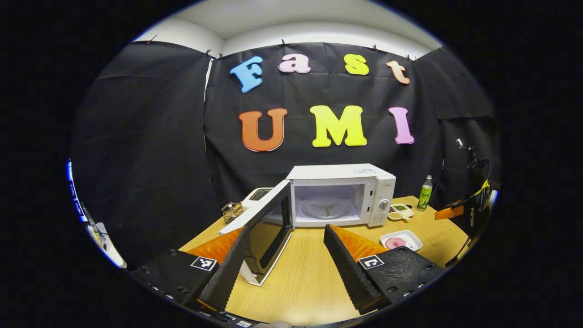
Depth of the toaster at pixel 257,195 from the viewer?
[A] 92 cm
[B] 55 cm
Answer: [B] 55 cm
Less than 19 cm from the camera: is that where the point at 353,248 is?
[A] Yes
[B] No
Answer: [A] Yes
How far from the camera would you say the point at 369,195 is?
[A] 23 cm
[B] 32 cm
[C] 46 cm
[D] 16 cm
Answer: [C] 46 cm
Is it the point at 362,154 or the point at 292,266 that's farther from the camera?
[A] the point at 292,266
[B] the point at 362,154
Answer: [B] the point at 362,154
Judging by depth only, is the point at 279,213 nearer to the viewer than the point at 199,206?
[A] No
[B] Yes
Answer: [B] Yes
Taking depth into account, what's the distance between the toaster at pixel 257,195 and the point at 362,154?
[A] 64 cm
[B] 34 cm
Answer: [A] 64 cm
